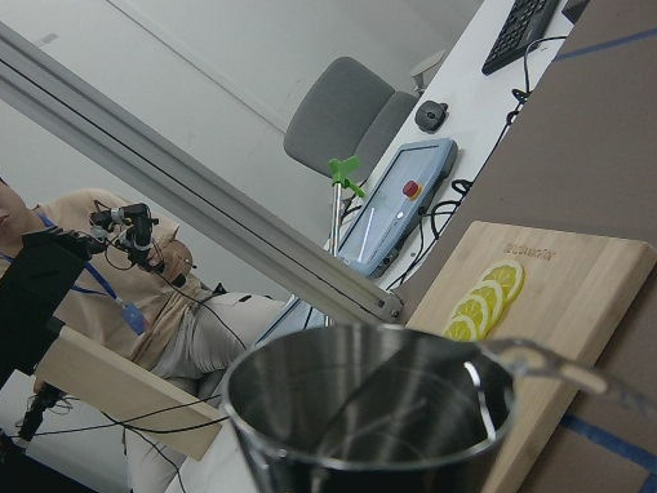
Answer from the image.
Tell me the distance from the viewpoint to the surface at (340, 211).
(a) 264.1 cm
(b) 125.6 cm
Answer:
(b) 125.6 cm
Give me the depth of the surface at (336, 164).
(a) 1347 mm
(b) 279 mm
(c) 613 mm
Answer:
(a) 1347 mm
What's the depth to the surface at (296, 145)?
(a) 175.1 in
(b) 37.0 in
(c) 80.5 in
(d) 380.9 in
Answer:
(c) 80.5 in
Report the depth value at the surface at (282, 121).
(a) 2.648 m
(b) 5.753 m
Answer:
(a) 2.648 m
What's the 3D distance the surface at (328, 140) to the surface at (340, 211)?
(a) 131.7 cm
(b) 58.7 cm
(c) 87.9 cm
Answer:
(c) 87.9 cm
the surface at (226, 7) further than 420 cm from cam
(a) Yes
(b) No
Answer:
(b) No
